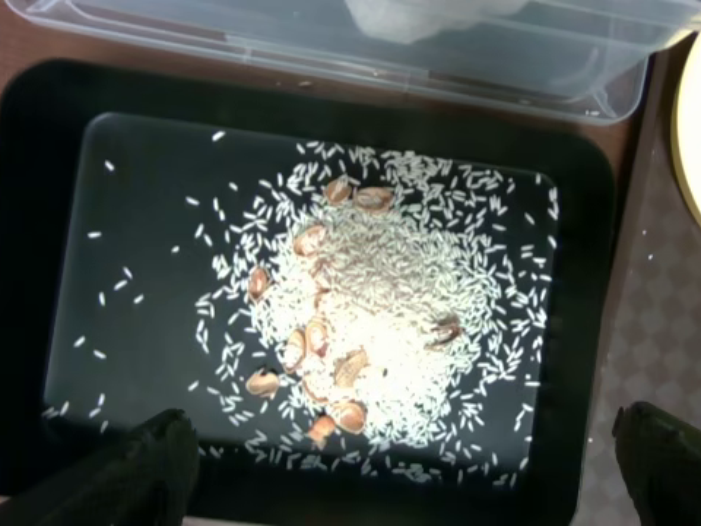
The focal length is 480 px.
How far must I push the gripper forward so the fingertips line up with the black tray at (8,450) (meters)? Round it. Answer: 0.08 m
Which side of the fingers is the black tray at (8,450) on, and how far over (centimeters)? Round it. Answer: 18 cm left
